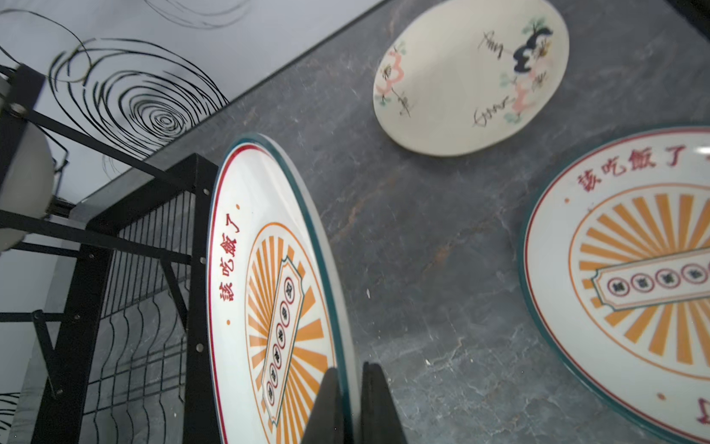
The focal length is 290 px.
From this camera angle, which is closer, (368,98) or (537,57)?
(537,57)

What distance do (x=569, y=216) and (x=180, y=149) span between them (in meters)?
0.636

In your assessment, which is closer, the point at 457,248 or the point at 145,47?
the point at 457,248

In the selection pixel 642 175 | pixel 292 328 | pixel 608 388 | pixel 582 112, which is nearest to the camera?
pixel 292 328

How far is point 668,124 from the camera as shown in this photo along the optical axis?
0.215 m

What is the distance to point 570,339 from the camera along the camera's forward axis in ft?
0.694

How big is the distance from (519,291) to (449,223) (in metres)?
0.082

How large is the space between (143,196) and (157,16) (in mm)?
270

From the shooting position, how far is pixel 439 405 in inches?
9.79

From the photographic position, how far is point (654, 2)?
264 mm

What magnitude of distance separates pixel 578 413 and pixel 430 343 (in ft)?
0.358

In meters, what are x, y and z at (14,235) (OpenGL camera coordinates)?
(-0.314, -0.012, -0.260)

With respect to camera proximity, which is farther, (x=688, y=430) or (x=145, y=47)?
(x=145, y=47)

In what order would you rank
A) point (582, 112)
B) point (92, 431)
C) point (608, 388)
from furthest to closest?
point (92, 431) → point (582, 112) → point (608, 388)

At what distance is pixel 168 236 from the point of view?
1.629 ft

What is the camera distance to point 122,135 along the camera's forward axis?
617 millimetres

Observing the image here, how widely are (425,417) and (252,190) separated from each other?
22.7 cm

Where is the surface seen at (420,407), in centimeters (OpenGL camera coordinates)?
(5.7, -15.1, -25.5)

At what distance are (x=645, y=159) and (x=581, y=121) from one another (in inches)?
2.33

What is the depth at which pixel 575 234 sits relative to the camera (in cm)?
23.3

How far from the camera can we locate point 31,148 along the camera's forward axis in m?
0.275

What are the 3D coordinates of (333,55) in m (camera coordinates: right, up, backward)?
(-0.035, 0.244, -0.445)

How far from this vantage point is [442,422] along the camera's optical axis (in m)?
0.244
